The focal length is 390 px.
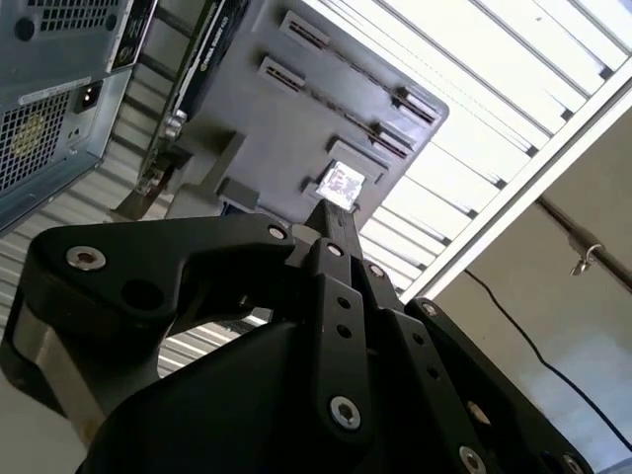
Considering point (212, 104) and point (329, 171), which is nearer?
point (212, 104)

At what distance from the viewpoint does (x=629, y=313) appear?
1.553 m

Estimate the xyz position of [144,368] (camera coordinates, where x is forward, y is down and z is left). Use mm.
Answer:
(69, 24, 30)

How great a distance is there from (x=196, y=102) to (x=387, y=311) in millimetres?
230

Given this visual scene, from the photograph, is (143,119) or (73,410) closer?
(73,410)

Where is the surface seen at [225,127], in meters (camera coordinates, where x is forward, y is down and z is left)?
(0.347, -0.096, 0.080)

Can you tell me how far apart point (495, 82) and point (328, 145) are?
0.498 ft

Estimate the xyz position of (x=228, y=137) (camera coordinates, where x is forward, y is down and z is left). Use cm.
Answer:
(35.1, -8.9, 7.8)

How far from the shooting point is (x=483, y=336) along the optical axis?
1613 millimetres

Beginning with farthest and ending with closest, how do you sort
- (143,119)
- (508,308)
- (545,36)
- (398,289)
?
1. (508,308)
2. (398,289)
3. (143,119)
4. (545,36)

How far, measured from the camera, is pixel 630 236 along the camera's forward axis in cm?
124.9

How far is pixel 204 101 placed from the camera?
33.5cm

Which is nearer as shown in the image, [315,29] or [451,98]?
[315,29]

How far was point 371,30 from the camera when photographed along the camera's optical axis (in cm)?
31.2

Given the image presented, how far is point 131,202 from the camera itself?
0.922ft

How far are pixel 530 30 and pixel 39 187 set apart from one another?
402 mm

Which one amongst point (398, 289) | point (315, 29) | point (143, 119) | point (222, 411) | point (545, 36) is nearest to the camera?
point (222, 411)

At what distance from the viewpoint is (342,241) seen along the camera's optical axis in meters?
0.135

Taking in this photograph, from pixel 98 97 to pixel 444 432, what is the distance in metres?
0.353

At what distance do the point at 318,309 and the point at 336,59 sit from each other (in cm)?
28.2

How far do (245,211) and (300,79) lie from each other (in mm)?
121

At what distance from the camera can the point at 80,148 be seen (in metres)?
0.342

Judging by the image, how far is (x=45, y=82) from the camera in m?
0.213
